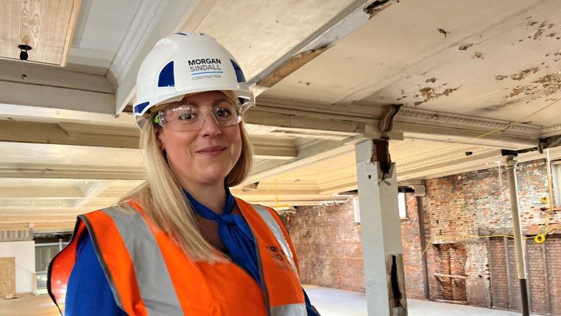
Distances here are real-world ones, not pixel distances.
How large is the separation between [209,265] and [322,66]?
229 cm

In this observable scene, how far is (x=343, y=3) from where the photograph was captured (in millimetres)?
2000

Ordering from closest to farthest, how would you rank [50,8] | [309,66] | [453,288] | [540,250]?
1. [50,8]
2. [309,66]
3. [540,250]
4. [453,288]

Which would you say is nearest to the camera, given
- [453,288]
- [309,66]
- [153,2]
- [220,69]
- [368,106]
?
[220,69]

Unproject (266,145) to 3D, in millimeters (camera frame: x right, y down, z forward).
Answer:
(-160, -150, 5273)

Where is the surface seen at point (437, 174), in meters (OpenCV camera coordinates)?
(3.07, 0.31, 8.68)

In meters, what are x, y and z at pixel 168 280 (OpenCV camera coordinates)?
(-0.25, 0.27, 1.00)

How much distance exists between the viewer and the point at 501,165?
7656 millimetres

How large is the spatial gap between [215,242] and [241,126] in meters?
0.34

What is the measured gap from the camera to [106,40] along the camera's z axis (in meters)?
2.56

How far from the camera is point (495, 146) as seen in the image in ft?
17.6

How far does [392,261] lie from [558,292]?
188 inches

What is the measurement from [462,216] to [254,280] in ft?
27.3

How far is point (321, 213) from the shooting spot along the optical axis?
497 inches

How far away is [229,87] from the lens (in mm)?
1218

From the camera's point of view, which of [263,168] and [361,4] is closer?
[361,4]

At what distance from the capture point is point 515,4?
237cm

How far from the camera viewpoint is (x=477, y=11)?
2428 mm

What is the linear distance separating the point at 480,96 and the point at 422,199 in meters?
5.74

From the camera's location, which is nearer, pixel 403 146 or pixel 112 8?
pixel 112 8

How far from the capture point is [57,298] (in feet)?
3.21

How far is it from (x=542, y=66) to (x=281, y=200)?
7296 mm

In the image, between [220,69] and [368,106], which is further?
[368,106]
